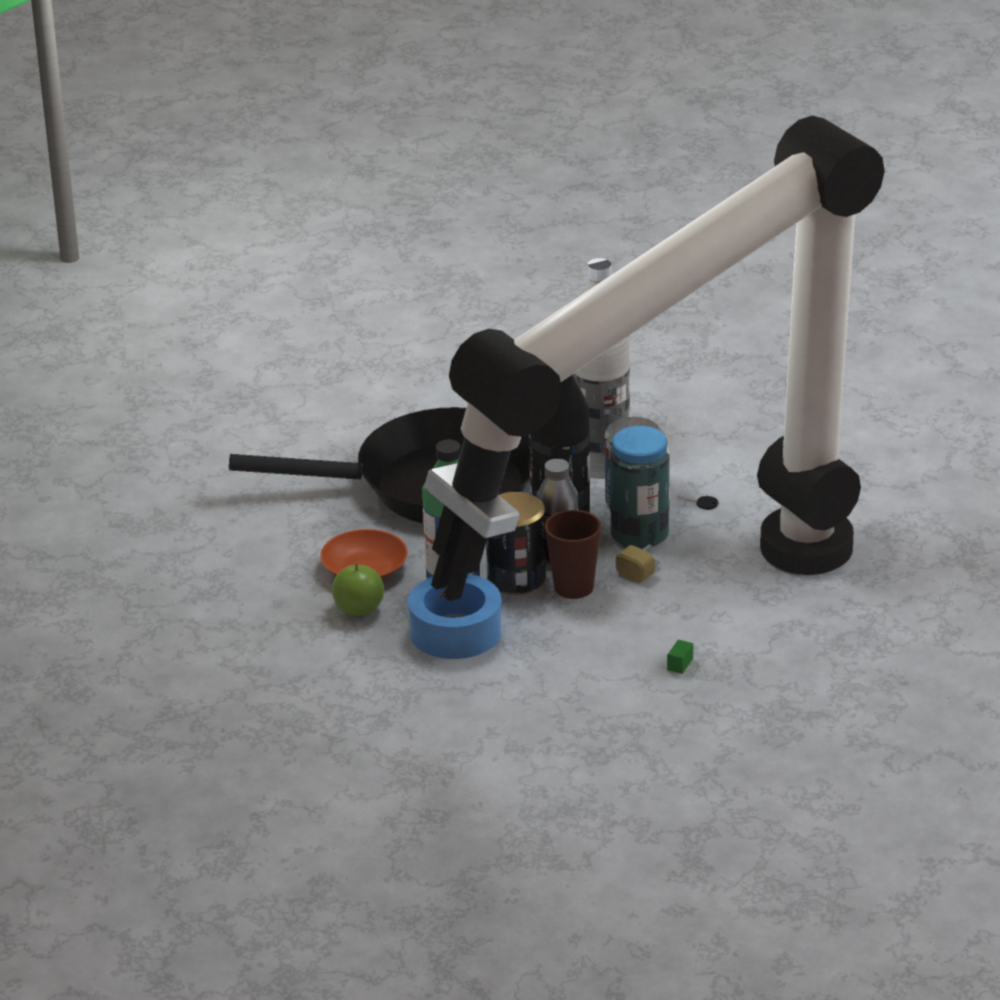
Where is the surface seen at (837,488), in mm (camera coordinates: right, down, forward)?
(417, -14, 3996)

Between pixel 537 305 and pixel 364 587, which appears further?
pixel 537 305

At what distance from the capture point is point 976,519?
13.583 feet

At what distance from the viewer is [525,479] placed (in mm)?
4215

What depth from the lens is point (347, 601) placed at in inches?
156.04

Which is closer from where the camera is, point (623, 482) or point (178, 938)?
point (178, 938)

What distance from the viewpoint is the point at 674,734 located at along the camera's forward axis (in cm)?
378.3

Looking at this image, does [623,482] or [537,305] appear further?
[537,305]

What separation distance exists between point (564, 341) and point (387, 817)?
57.6 cm

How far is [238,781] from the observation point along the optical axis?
372.9 centimetres

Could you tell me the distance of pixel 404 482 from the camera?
4.237 metres

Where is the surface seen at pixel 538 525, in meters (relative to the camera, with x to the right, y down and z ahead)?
(0.047, 0.031, 3.980)

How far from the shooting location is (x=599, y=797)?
368.9cm

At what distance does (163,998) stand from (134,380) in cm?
126.7

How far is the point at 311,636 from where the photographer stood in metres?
3.962

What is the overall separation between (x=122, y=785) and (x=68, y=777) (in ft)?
0.218

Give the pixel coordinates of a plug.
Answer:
[636, 563]

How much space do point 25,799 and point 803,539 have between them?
1.025 metres
